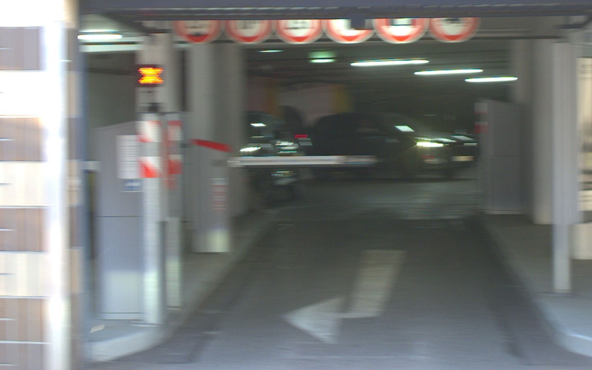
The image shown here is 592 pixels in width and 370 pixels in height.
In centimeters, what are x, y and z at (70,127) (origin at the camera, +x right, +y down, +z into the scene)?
(-125, -32, 707)

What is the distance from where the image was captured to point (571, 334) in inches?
332

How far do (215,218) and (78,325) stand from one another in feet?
17.2

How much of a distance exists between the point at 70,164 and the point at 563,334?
12.2 feet

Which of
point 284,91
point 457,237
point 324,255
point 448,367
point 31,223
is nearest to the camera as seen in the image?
point 31,223

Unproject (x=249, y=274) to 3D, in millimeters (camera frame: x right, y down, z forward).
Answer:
(-438, 840, 12142)

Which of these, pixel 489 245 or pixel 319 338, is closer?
pixel 319 338

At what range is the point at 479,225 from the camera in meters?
15.9

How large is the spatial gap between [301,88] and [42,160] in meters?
25.7

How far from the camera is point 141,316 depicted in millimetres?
8820

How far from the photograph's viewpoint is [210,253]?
40.9 ft

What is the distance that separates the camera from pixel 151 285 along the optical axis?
8.82 m

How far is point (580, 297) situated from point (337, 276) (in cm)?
280

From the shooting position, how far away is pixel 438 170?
2942 cm

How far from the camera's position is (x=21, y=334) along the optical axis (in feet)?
23.5

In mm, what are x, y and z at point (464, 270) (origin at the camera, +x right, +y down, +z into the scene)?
(1604, 809, 12216)

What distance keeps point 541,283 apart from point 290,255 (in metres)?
3.65

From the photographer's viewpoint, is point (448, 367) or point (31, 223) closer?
point (31, 223)

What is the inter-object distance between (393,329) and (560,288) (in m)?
1.73

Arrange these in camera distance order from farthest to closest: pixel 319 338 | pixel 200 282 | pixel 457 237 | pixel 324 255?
pixel 457 237
pixel 324 255
pixel 200 282
pixel 319 338

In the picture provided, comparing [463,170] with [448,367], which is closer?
[448,367]

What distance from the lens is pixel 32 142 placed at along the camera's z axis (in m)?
7.13

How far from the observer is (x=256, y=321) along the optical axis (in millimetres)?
9664
